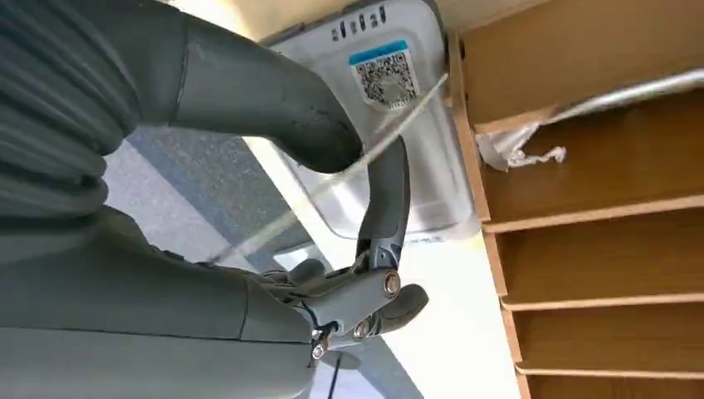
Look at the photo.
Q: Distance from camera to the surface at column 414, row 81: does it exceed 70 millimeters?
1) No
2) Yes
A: 2
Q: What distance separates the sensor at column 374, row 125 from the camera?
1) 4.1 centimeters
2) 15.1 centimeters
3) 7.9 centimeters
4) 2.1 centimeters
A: 2
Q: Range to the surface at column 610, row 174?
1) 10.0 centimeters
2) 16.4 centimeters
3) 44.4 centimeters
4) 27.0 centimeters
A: 1
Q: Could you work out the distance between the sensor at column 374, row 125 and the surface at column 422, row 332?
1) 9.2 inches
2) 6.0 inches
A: 1
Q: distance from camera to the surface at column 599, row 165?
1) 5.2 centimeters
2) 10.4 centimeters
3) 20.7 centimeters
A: 2
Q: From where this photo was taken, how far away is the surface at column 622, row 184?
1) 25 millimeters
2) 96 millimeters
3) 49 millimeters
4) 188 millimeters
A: 2
